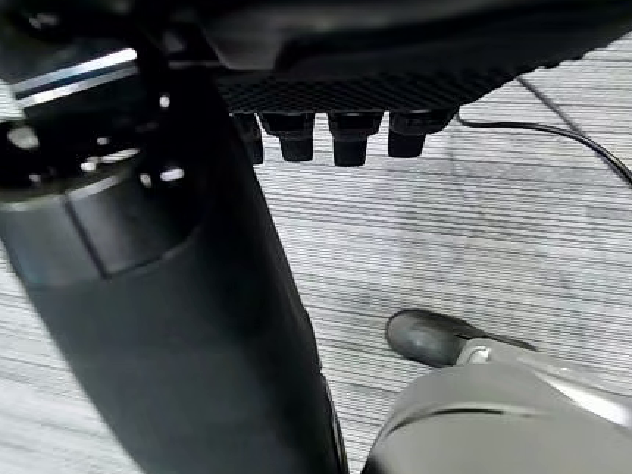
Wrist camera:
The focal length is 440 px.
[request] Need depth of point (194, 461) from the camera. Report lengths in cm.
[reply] Roughly 7.1 cm.
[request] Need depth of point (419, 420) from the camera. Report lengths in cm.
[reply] Roughly 11.7 cm.
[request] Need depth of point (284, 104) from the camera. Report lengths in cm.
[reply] Roughly 8.1 cm.
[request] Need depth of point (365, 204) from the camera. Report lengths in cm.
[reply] Roughly 63.3 cm.
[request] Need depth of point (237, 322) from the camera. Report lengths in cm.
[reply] Roughly 6.3 cm.
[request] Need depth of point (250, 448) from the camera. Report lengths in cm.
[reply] Roughly 7.2 cm.
